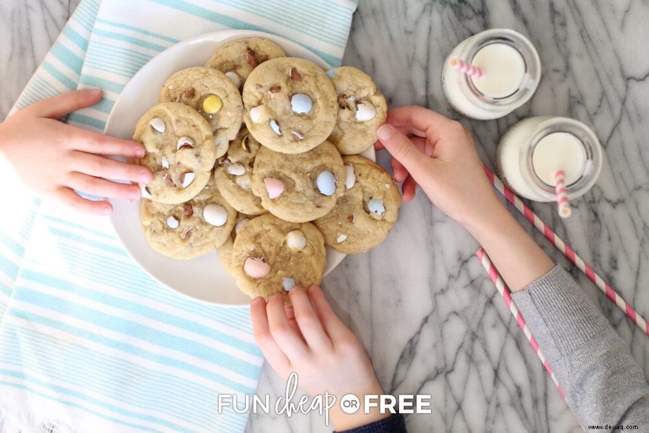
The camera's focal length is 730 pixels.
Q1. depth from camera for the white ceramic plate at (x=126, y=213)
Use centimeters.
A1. 55.0 cm.

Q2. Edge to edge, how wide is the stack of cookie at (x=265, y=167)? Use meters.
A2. 0.198 m.

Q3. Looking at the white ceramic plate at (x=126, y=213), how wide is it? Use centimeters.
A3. 19.9 cm.

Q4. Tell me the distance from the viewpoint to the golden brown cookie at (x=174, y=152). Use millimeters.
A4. 528 mm.

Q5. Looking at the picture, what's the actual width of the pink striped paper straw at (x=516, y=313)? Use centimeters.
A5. 0.7 cm.

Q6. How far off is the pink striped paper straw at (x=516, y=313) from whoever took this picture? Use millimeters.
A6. 587 mm.

